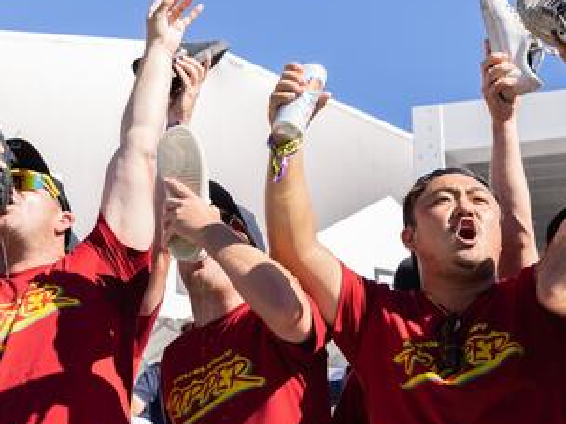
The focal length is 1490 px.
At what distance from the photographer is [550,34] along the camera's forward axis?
3421 mm

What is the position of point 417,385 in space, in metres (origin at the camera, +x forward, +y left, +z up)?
(3.49, -0.31, -0.40)

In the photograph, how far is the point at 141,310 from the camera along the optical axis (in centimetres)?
406

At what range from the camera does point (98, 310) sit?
12.9ft

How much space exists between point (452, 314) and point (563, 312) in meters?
0.34

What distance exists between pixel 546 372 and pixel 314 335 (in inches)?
23.3

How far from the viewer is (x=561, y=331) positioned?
3.55m

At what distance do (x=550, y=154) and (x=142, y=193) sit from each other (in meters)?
5.12

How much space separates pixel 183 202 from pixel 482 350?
846mm

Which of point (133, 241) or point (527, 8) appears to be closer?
point (527, 8)

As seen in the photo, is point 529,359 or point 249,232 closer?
point 529,359

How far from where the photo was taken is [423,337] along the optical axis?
11.8ft

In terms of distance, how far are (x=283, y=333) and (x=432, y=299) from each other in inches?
15.4

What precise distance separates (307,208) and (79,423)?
794mm

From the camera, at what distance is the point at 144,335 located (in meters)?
4.10

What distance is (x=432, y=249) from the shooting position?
3801 mm

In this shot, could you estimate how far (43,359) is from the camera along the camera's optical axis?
380cm

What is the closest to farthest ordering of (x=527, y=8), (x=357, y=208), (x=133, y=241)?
(x=527, y=8)
(x=133, y=241)
(x=357, y=208)

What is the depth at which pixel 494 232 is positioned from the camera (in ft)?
12.7

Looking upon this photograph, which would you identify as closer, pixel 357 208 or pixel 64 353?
pixel 64 353

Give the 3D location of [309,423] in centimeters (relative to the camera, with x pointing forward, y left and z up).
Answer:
(380, -7, -54)

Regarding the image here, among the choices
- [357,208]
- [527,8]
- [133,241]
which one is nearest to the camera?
[527,8]

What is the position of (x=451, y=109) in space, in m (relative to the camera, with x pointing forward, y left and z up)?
(9.15, -1.02, 0.62)
